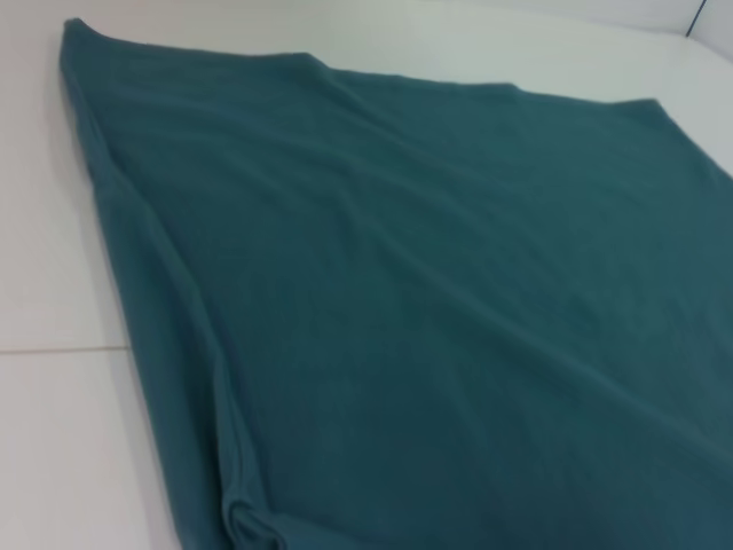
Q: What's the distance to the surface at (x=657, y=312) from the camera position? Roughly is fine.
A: Approx. 40 cm.
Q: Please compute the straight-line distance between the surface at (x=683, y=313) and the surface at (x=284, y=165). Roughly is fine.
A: Approx. 25 cm.
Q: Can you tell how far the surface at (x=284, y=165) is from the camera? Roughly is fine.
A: Approx. 43 cm.
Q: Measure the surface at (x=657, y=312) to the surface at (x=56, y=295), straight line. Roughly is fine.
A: Approx. 32 cm.
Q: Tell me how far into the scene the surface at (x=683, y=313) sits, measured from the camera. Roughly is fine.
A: Approx. 41 cm.
